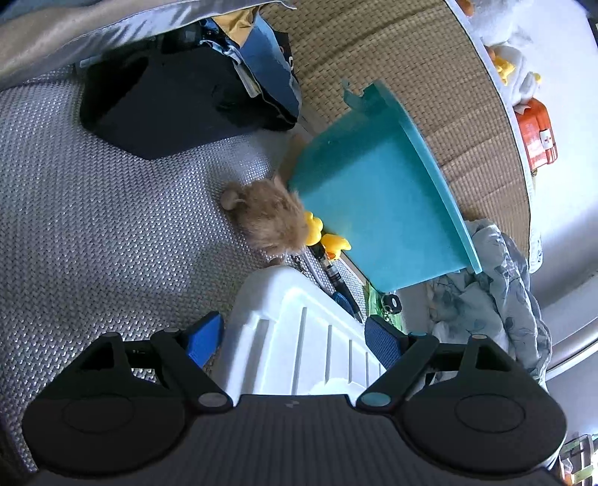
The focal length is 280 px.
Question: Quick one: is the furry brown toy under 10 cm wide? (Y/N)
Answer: Y.

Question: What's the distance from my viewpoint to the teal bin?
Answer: 26.8 cm.

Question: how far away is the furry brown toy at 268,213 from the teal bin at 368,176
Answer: 12.4 cm.

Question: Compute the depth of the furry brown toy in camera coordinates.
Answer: 20.2 cm.

